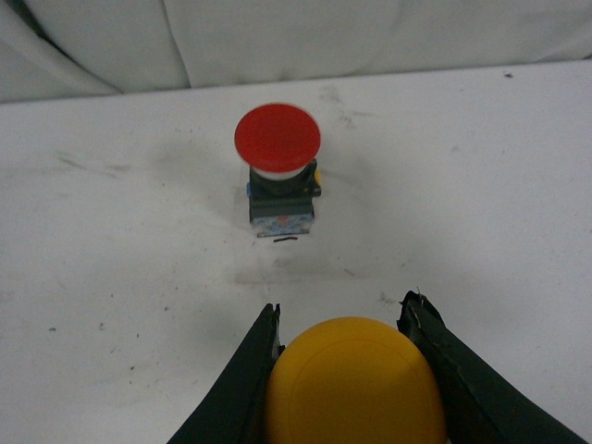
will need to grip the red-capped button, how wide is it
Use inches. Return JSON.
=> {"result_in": 1.5}
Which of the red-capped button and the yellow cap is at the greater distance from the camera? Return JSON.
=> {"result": "red-capped button"}
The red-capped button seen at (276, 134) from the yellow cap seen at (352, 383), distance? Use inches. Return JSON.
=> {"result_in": 4.7}
